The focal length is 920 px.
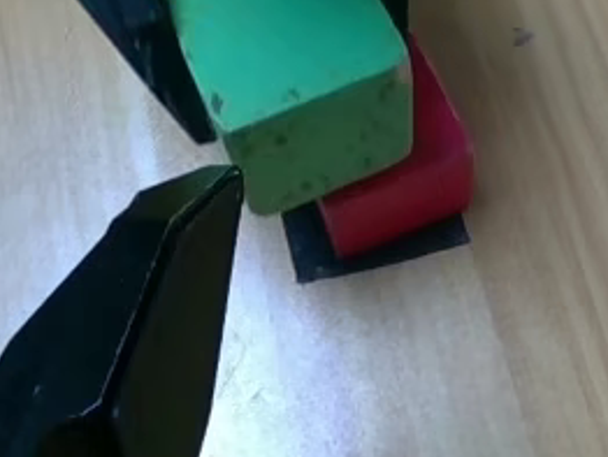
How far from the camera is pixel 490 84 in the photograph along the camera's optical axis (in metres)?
0.271

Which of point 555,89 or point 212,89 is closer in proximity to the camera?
point 212,89

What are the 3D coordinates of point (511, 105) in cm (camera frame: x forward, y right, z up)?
(26.7, 6.2, 3.7)

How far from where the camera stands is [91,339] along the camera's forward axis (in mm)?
90

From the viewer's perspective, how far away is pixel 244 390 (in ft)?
0.808

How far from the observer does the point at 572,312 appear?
0.792 ft

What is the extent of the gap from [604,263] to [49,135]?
0.166m

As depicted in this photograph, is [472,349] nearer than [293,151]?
No

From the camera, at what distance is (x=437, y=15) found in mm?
283

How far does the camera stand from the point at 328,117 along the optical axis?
7.56 inches

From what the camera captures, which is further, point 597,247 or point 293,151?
point 597,247

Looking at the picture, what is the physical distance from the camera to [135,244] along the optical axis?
0.335ft

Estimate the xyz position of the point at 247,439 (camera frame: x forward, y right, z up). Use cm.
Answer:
(24.1, -1.4, -5.3)

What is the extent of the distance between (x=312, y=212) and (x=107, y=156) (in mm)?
64

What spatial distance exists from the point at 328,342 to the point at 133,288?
156mm

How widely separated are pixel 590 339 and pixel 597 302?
0.011 m

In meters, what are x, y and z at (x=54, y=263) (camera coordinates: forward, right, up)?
(0.266, -0.068, -0.009)

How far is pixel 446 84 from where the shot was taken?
0.896 feet

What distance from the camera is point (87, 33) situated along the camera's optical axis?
0.295 meters

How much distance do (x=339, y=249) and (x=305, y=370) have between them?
1.30 inches

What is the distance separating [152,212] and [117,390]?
0.029m
